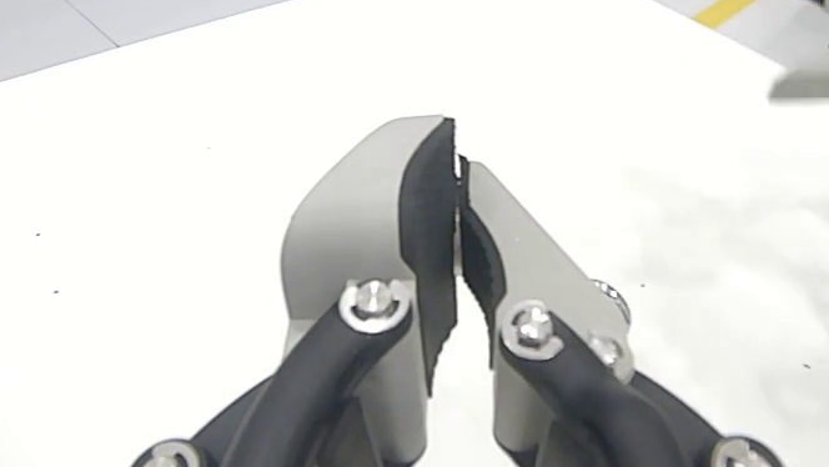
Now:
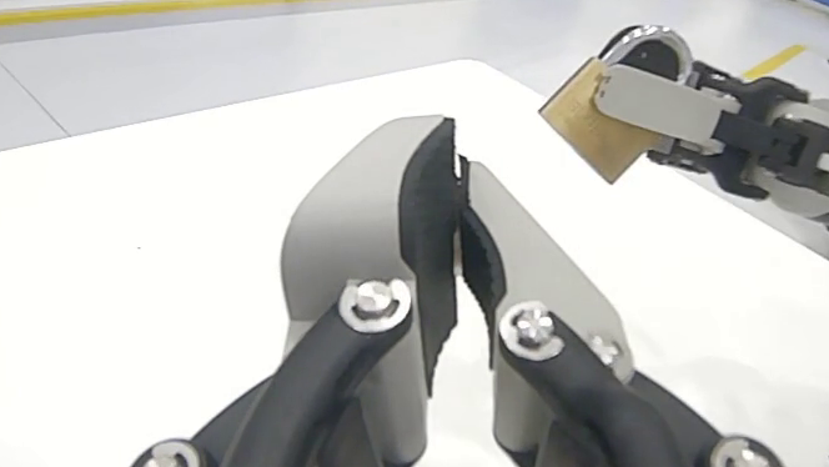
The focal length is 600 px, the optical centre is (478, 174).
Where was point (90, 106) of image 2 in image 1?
[142, 23]
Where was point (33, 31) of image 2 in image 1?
out of view
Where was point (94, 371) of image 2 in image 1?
[182, 264]
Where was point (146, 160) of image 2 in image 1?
[205, 63]
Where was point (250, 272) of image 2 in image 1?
[318, 166]
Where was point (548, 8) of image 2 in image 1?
out of view
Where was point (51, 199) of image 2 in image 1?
[119, 105]
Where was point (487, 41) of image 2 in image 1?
out of view
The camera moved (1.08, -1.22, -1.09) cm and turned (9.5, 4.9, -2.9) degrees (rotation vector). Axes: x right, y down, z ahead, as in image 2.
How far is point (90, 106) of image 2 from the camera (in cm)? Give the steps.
In image 1: (142, 23)
Lens distortion: too large to triangulate
Depth ~ 154.9 cm
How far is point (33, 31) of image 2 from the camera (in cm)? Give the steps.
In image 1: out of view, so can't triangulate
Depth ~ 173.6 cm
